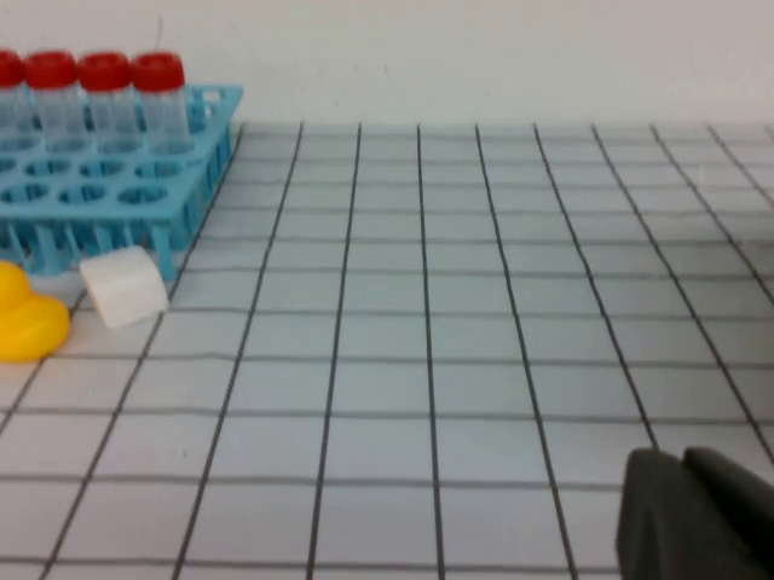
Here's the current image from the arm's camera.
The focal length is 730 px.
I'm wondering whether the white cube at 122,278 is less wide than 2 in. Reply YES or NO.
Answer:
YES
